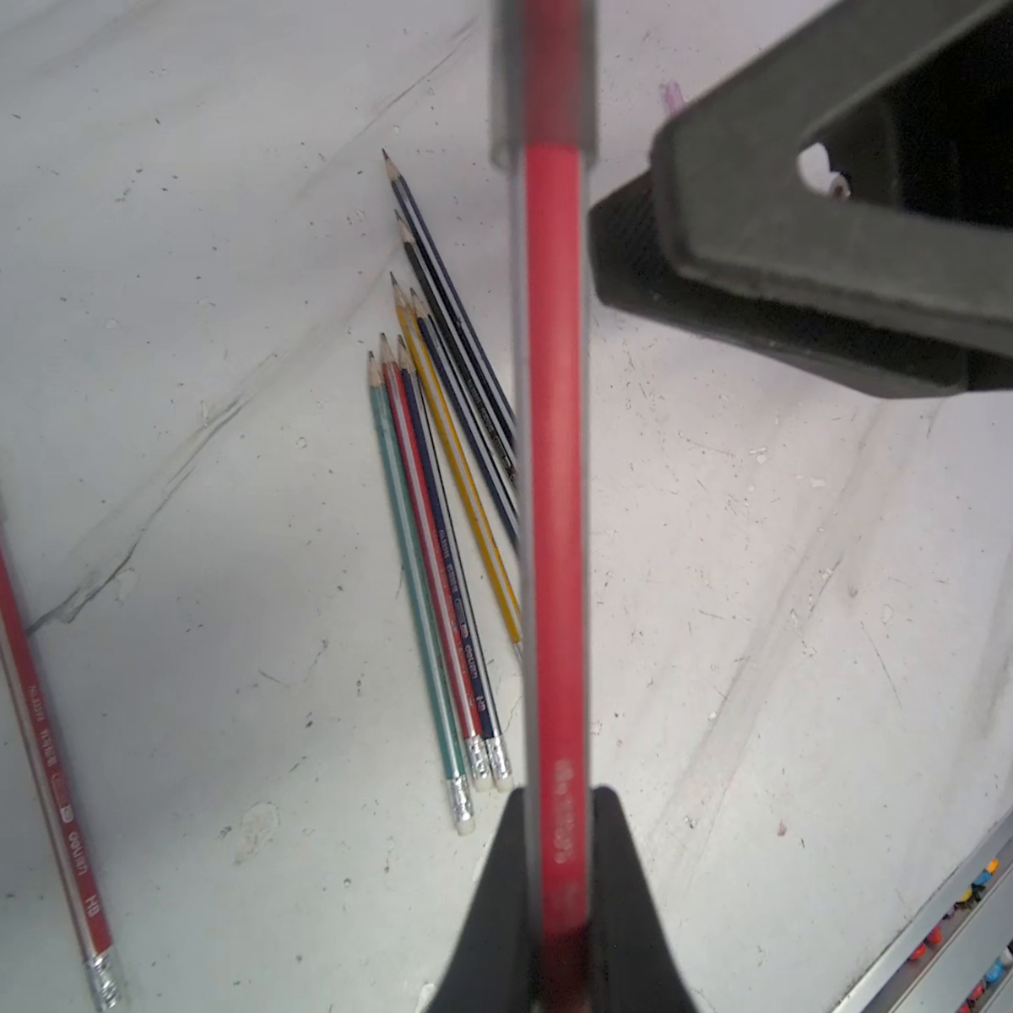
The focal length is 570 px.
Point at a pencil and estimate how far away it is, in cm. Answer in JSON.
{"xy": [449, 744], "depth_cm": 22.0}
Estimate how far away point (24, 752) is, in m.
0.18
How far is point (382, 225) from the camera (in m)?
0.28
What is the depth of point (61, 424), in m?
0.21
